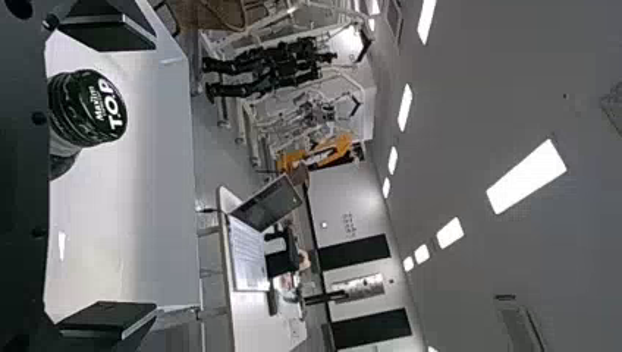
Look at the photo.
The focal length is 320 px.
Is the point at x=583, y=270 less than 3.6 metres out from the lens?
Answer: yes
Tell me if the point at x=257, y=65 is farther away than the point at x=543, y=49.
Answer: yes
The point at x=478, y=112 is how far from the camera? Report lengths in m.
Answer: 3.13 metres
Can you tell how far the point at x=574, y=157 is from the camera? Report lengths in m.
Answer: 2.12 metres
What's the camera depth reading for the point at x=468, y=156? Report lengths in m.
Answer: 3.48 metres
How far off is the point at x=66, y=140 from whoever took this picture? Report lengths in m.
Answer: 0.16 metres
